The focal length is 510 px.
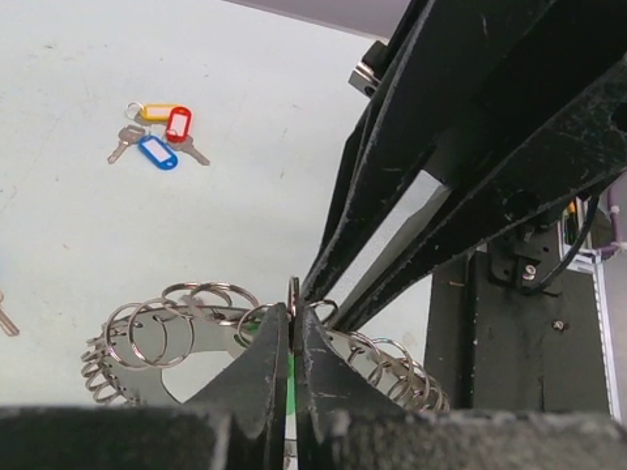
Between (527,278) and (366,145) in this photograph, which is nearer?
(366,145)

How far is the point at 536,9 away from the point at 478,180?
0.044 metres

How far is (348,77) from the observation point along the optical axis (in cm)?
63.2

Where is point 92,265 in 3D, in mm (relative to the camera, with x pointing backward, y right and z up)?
(-431, -190, -26)

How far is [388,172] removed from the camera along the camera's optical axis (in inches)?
5.42

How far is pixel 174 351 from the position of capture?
17.7cm

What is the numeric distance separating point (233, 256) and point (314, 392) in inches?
15.01

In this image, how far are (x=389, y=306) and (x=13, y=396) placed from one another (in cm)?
31.1

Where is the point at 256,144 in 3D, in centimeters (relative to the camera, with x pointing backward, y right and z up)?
(-54.4, -6.0, 9.6)

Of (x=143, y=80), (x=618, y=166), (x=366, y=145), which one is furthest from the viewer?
(x=143, y=80)

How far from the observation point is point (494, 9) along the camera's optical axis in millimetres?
108

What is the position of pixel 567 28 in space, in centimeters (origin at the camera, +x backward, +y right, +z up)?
(-11.5, 5.6, 4.5)

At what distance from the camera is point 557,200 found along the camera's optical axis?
13.1 cm

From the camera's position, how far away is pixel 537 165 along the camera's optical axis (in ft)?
0.418

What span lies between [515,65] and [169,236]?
383mm

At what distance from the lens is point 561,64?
0.392ft

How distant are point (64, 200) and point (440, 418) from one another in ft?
1.618

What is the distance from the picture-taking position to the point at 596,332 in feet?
1.553

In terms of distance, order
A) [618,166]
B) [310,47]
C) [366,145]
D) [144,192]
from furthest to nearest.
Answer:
[310,47] > [144,192] > [366,145] > [618,166]

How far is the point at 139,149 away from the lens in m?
0.512

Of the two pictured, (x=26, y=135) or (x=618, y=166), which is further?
(x=26, y=135)

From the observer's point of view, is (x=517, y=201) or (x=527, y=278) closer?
(x=517, y=201)

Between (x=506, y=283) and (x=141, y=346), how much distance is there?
1.278 ft
